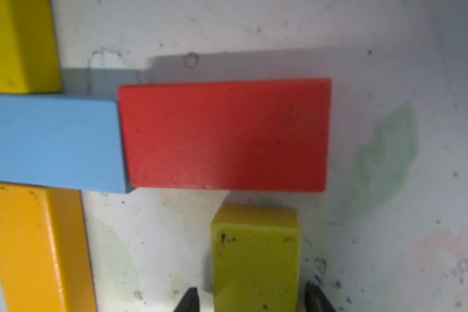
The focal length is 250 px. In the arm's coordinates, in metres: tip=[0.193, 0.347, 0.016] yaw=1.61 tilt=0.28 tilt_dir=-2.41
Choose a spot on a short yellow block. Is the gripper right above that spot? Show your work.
Short yellow block: at (256, 252)
Going straight down, the gripper lands at: (246, 294)
Offset right in the image ≈ 0.004 m
Offset up in the image ≈ 0.024 m
Image right, in the arm's axes = (cos(yaw), sin(yaw)) = (cos(1.61), sin(1.61)) = (-0.039, 0.999)
Image up, in the arm's axes = (-sin(yaw), cos(yaw)) = (-0.999, -0.039)
Move = offset right × image right + offset up × image up = 0.004 × (-0.039, 0.999) + 0.024 × (-0.999, -0.039) = (-0.024, 0.003) m
New position = tip + move = (0.193, 0.347) + (-0.024, 0.003) = (0.169, 0.350) m
Length of the move = √((-0.024)² + 0.003²) = 0.024 m
Lined up (within 0.02 m)? 0.024 ≥ 0.02, so no
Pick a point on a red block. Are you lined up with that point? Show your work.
Red block: at (227, 135)
Going straight down, the gripper lands at: (246, 294)
Offset right in the image ≈ -0.004 m
Offset up in the image ≈ 0.060 m
Image right, in the arm's axes = (cos(yaw), sin(yaw)) = (cos(1.61), sin(1.61)) = (-0.039, 0.999)
Image up, in the arm's axes = (-sin(yaw), cos(yaw)) = (-0.999, -0.039)
Move = offset right × image right + offset up × image up = -0.004 × (-0.039, 0.999) + 0.060 × (-0.999, -0.039) = (-0.060, -0.006) m
New position = tip + move = (0.193, 0.347) + (-0.060, -0.006) = (0.133, 0.341) m
Length of the move = √((-0.060)² + (-0.006)²) = 0.060 m
Lined up (within 0.02 m)? 0.060 ≥ 0.02, so no
